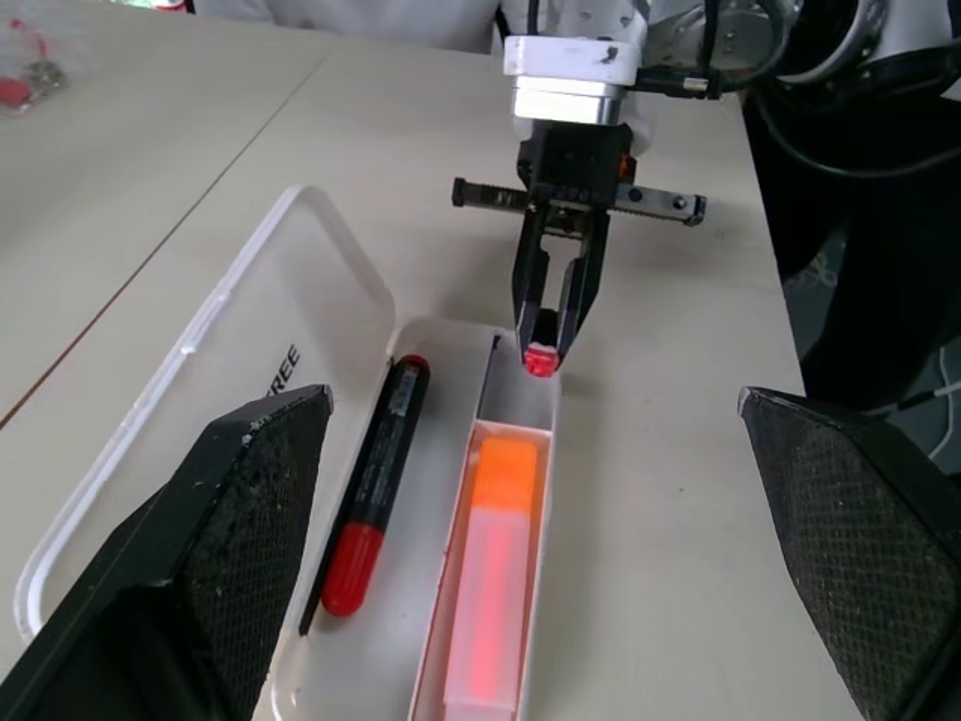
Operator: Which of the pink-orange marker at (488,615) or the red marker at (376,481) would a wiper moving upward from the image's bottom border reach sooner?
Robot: the pink-orange marker
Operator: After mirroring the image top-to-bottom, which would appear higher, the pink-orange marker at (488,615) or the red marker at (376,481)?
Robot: the pink-orange marker
